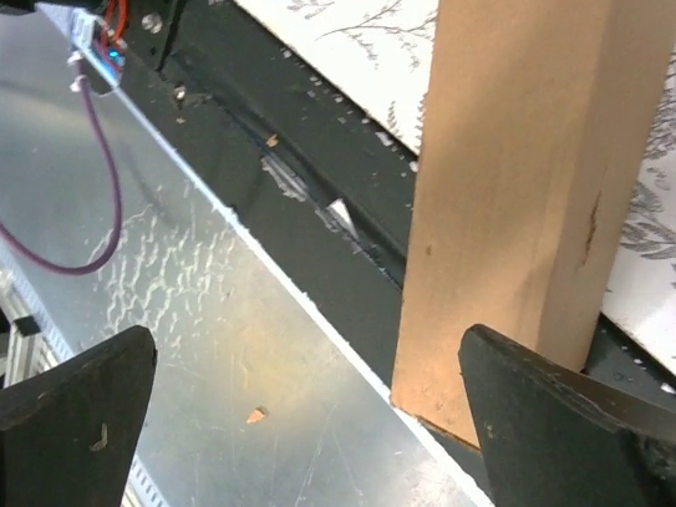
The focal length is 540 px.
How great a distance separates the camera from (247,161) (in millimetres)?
370

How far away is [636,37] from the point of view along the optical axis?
0.17 metres

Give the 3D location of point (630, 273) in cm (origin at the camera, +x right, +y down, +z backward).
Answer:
(12.7, 0.9, -24.0)

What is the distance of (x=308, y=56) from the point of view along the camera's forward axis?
0.33m

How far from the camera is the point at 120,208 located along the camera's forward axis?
482mm

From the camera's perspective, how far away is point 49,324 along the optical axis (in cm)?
65.9

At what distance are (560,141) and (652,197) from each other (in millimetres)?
98

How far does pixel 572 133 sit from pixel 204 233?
0.31 metres

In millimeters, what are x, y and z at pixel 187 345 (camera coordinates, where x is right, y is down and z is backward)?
(-133, 81, -465)

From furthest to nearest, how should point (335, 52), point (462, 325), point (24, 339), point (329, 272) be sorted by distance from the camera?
point (24, 339), point (329, 272), point (335, 52), point (462, 325)

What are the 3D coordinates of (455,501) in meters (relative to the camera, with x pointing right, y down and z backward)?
(0.069, 0.147, -0.319)

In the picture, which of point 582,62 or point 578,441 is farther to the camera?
point 582,62

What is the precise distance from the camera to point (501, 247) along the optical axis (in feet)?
0.57

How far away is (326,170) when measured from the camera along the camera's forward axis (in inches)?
13.13

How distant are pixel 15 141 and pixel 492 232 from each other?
626 mm

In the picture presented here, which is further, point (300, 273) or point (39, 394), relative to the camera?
point (300, 273)

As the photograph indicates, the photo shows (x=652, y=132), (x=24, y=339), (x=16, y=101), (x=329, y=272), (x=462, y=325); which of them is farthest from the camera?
(x=24, y=339)

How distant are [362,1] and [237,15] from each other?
0.335ft

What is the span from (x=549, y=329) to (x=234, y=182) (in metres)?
0.26

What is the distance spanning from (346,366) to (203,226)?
0.526 feet

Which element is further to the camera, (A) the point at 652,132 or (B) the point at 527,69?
(A) the point at 652,132

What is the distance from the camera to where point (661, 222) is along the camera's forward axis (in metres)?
0.23

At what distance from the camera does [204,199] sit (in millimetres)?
410
